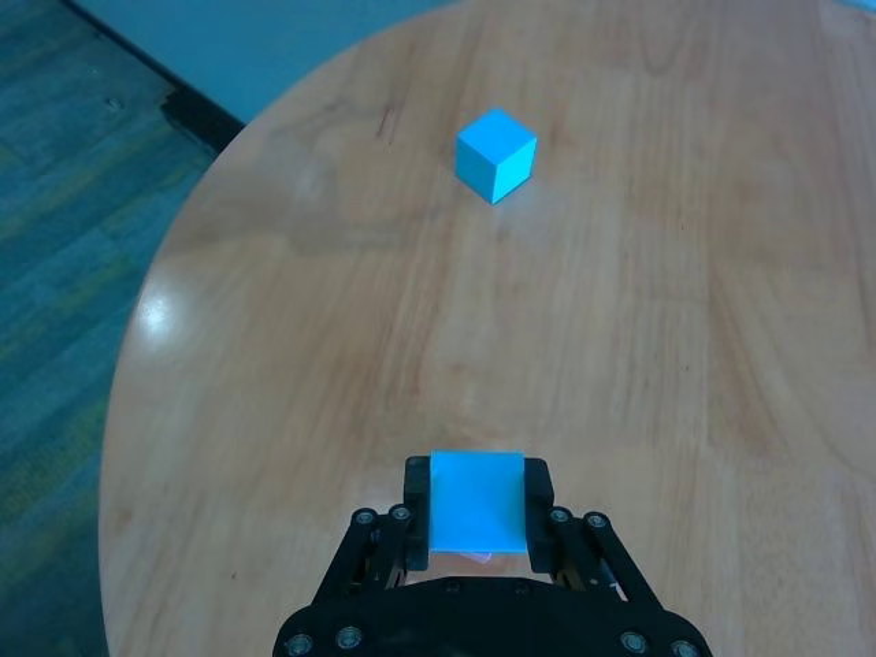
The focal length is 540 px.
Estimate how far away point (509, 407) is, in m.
0.248
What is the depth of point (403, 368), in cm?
25.6
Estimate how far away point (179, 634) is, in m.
0.207
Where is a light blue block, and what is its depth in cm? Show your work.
Position in the image: (475, 486)
Endpoints: (478, 452), (478, 552)
Size in the image = 552 - 452 = 100 px
Actual size: about 2.8 cm
Depth = focal length * actual size / size in the image = 540 * 2.8 / 100 = 15.1 cm
